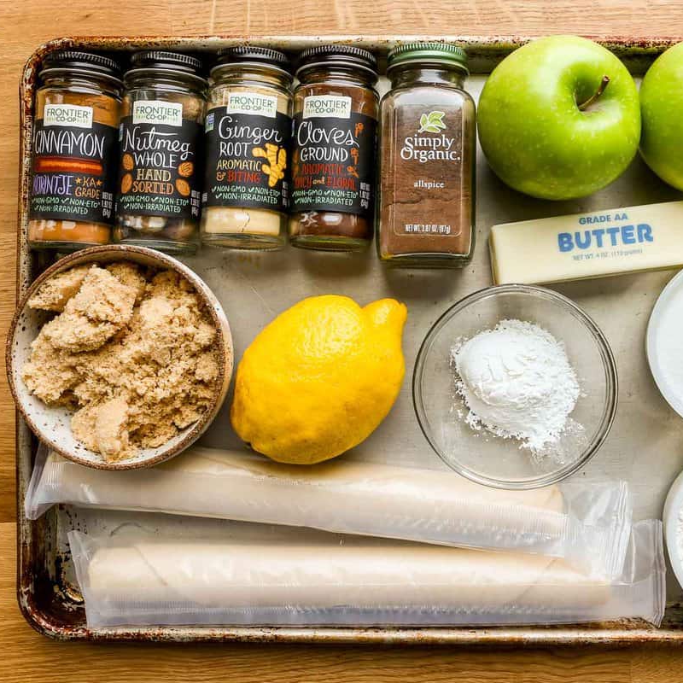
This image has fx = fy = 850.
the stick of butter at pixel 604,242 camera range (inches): 18
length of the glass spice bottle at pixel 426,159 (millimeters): 114
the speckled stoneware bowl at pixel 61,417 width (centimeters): 11
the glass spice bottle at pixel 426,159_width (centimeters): 5
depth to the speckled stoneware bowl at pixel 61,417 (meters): 0.43
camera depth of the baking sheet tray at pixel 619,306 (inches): 19
